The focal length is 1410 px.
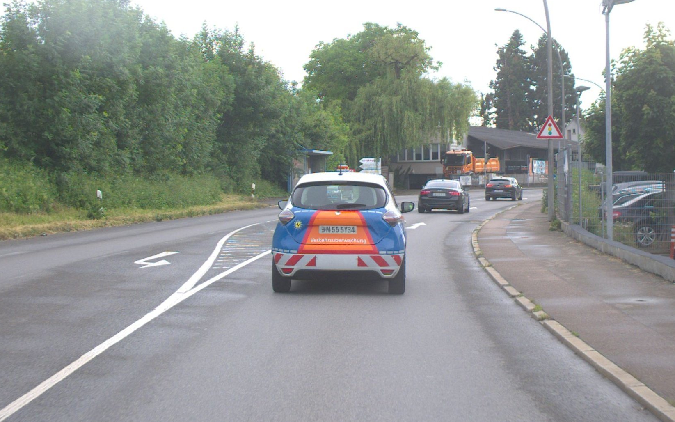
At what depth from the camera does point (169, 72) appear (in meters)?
49.8

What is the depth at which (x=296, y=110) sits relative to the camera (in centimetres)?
7444

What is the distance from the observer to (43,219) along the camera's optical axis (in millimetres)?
37284

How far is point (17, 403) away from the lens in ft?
29.6

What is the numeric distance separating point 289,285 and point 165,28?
4429 centimetres

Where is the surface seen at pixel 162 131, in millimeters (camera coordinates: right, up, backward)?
(-6927, 3132, -55698)

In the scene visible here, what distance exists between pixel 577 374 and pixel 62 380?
12.8ft

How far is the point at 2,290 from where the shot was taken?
56.9 ft

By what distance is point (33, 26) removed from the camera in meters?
42.5

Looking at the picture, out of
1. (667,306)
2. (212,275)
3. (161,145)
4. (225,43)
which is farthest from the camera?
(225,43)

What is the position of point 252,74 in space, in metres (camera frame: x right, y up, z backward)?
(-4.52, 7.20, -74.62)

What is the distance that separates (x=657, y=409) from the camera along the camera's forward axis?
901 centimetres

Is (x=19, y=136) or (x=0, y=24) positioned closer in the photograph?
(x=0, y=24)

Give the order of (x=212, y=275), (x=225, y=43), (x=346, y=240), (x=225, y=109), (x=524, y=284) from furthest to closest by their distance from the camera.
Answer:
(x=225, y=43)
(x=225, y=109)
(x=212, y=275)
(x=524, y=284)
(x=346, y=240)

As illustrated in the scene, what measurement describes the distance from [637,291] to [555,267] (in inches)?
183

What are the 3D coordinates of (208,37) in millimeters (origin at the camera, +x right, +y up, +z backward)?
(-5699, 7603, -61932)

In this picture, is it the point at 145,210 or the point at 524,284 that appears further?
the point at 145,210

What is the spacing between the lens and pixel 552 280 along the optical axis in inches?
771

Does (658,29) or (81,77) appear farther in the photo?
(81,77)

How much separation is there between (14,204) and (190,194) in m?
17.9

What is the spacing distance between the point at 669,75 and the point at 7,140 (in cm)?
1919

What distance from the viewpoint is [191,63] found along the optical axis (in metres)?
58.4

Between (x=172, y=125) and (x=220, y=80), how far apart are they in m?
13.0
